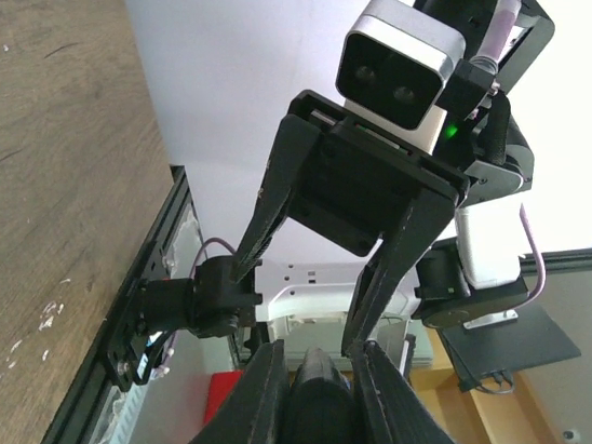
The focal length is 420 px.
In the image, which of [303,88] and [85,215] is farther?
[303,88]

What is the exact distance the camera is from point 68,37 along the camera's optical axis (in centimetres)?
43.1

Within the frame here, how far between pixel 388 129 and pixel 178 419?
1.919 ft

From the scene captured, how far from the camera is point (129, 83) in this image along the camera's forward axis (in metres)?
0.569

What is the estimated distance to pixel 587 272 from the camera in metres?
0.930

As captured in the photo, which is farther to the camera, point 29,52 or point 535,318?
point 535,318

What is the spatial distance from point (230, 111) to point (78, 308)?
0.419 meters

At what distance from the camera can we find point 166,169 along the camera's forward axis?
0.693 meters

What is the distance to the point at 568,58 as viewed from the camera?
2.202ft

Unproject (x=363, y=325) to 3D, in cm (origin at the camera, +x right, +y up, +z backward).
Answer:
(2.7, -4.2, -17.1)

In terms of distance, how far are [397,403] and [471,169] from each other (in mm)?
250

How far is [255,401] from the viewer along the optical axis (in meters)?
0.069

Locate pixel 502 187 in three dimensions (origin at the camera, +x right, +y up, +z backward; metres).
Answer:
(0.151, 0.025, -0.299)

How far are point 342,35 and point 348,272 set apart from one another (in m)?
0.380

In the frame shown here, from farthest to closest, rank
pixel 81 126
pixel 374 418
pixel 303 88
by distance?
pixel 303 88
pixel 81 126
pixel 374 418

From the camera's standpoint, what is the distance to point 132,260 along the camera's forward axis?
1.762ft

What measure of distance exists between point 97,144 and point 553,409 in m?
3.564

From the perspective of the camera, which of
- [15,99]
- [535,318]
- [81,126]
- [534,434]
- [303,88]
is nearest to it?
[15,99]

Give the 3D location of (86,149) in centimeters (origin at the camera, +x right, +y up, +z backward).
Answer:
(-21.8, 7.6, -44.9)

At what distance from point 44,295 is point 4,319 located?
0.047m

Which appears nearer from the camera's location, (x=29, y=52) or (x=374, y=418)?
(x=374, y=418)

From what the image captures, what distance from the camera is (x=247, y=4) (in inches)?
24.67

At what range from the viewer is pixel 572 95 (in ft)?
2.324
